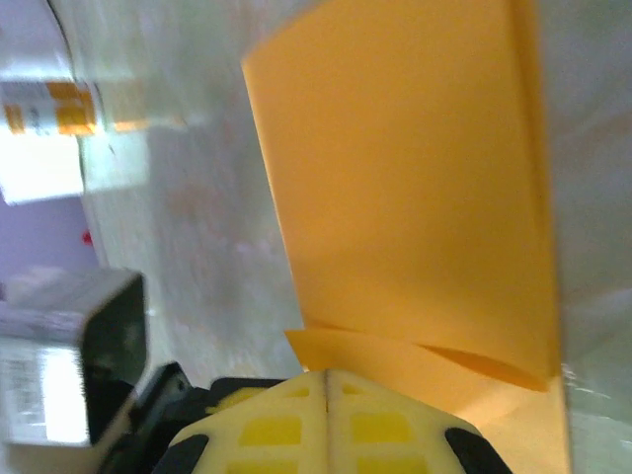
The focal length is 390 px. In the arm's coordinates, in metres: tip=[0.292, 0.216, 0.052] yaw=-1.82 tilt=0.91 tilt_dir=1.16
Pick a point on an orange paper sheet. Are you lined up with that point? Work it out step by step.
Orange paper sheet: at (398, 109)
Going straight down, the gripper lands at: (427, 331)
Offset right in the image ≈ -0.011 m
Offset up in the image ≈ 0.064 m
Image right, in the arm's axes = (cos(yaw), sin(yaw)) = (cos(-1.82), sin(-1.82)) = (-0.247, -0.969)
Image up, in the arm's axes = (-sin(yaw), cos(yaw)) = (0.969, -0.247)
Move = offset right × image right + offset up × image up = -0.011 × (-0.247, -0.969) + 0.064 × (0.969, -0.247) = (0.065, -0.005) m
Goal = tip + move = (0.292, 0.216) + (0.065, -0.005) = (0.357, 0.211) m
Distance to move = √(0.065² + (-0.005)²) = 0.065 m
Lined up (within 0.02 m)? 0.065 ≥ 0.02, so no
